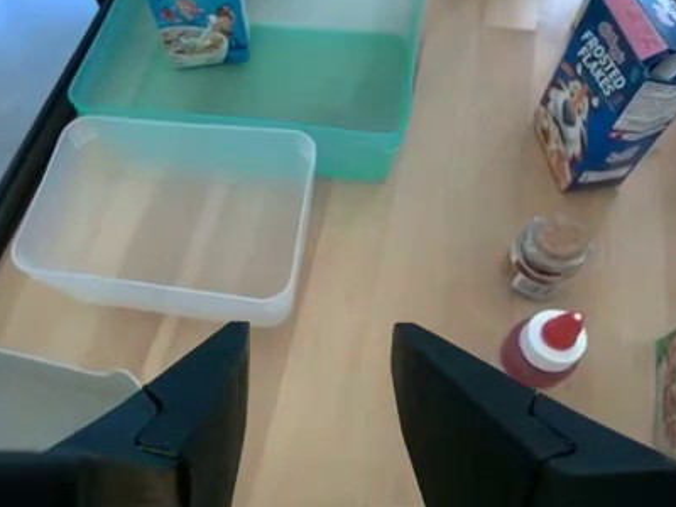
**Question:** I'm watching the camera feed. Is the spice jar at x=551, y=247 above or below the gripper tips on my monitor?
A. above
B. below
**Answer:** A

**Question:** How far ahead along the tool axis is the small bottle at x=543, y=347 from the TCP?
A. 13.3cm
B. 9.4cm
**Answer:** A

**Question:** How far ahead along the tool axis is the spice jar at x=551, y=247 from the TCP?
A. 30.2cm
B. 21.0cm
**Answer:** B

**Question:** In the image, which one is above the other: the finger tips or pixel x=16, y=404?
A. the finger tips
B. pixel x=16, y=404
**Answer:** A

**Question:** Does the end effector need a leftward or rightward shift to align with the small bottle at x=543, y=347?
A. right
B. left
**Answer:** A

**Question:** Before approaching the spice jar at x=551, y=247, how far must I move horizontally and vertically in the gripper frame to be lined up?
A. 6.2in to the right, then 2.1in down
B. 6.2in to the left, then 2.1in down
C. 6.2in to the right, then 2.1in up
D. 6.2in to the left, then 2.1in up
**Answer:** A

